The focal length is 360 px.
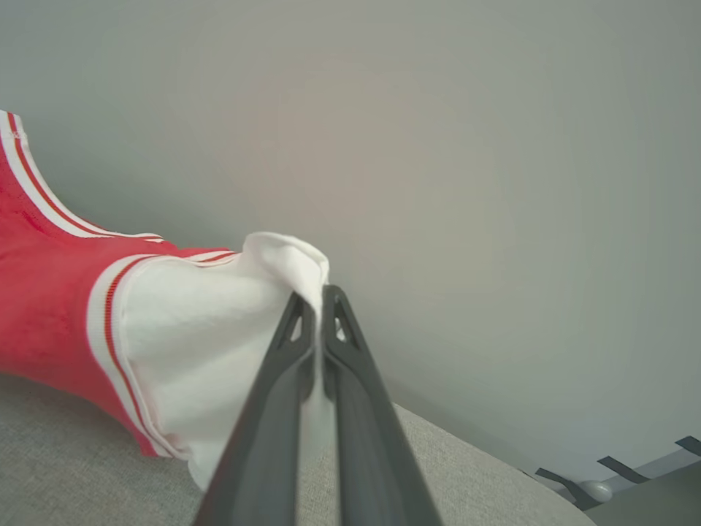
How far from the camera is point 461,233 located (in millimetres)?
407

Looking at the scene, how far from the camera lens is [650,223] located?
350mm

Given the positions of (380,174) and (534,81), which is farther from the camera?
(380,174)

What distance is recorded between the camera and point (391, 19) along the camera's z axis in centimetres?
31.3

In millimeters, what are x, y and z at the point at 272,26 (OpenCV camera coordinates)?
(-76, -232, 340)

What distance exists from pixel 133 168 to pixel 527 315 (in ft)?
1.846

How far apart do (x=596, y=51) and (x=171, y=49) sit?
1.338 feet

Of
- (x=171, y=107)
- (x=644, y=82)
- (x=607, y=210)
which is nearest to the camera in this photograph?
(x=644, y=82)

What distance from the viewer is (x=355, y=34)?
0.327 meters

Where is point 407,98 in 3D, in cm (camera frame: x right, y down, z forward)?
(5.3, -15.6, 34.5)

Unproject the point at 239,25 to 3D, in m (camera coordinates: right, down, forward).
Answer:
(-0.112, -0.241, 0.347)

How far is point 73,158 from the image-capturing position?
1.686 feet

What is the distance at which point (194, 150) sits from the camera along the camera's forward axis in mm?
443

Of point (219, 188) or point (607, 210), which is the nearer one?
point (607, 210)

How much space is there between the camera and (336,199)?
425 millimetres

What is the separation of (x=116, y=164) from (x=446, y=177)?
1.532 feet

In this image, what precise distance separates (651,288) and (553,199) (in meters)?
0.138

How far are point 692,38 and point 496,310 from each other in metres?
0.290

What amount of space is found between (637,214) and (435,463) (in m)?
0.285

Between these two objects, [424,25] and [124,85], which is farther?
[124,85]

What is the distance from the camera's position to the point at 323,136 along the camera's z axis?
0.388 metres

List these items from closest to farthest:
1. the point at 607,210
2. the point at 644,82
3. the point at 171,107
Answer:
the point at 644,82
the point at 607,210
the point at 171,107

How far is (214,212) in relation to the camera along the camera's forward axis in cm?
49.0
